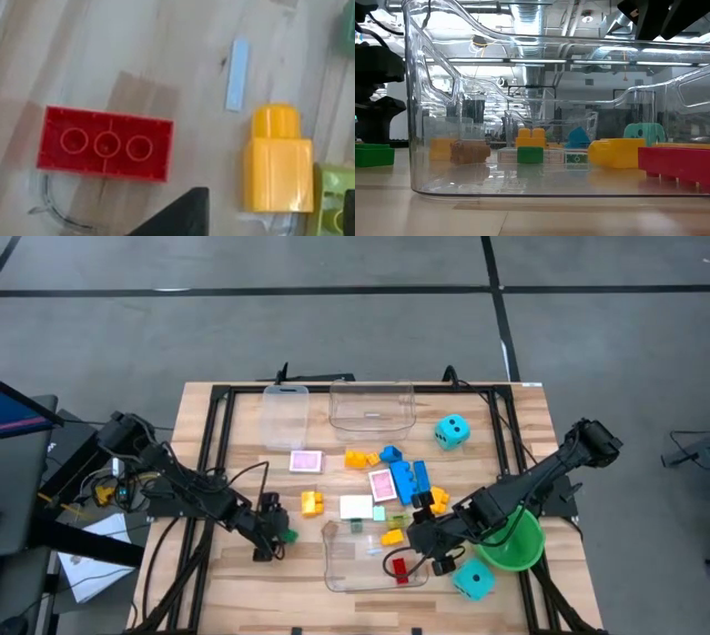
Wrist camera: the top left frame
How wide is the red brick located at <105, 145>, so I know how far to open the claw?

3.3 cm

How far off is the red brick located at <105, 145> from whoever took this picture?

21.6 cm

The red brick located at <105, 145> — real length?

6.4 cm

